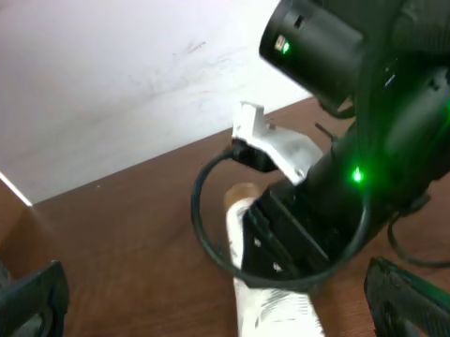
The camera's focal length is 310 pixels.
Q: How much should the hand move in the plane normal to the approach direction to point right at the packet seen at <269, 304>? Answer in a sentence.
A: The gripper is lined up with the packet seen at <269, 304> once it moves 37 mm to the right and 113 mm down.
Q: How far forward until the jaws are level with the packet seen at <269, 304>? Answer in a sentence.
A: Only counting the approach direction, the packet seen at <269, 304> is forward of the fingertip plane by 83 mm.
